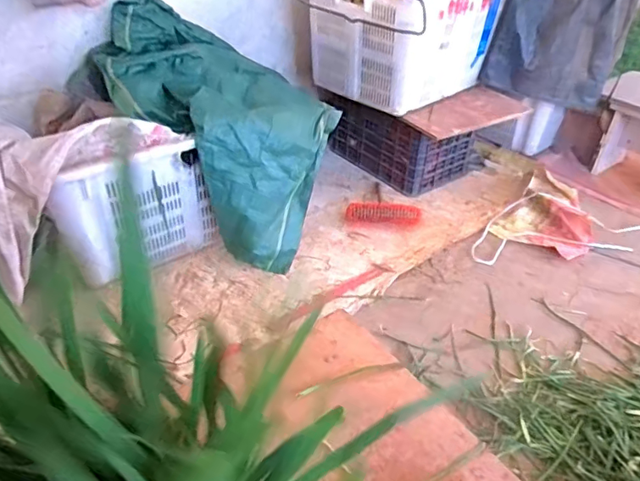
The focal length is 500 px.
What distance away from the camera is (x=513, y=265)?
136.7 cm

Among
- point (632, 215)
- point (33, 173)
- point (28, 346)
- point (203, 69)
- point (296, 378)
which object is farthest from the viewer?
point (632, 215)

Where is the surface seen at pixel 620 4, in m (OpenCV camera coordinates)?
(0.878, -0.686, 1.483)

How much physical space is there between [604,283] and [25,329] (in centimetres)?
143.0

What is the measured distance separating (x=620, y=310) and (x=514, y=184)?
595 mm

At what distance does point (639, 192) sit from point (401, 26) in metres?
0.999

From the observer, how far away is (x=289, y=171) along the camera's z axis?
129.8 cm

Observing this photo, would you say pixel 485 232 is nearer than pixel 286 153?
No

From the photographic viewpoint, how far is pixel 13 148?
1.025 metres

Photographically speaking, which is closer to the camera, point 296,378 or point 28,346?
point 296,378

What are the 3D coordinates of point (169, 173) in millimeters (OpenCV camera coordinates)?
(-348, -153, 1203)

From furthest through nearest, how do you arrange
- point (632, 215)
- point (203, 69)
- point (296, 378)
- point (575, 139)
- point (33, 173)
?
point (575, 139), point (632, 215), point (203, 69), point (33, 173), point (296, 378)

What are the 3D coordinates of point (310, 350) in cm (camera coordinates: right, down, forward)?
(-1.3, 15.9, 71.6)

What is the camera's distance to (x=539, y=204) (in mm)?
1559

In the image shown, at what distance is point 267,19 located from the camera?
166.0 cm

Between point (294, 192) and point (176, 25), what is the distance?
0.596 meters

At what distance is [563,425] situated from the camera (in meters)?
0.956

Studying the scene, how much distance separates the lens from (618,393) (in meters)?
1.019

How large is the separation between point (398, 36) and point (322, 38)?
0.275 m

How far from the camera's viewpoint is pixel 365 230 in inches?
58.63

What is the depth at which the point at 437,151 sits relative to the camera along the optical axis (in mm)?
1610

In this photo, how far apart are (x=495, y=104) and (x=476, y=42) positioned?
7.86 inches

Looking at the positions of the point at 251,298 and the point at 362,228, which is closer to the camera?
the point at 251,298
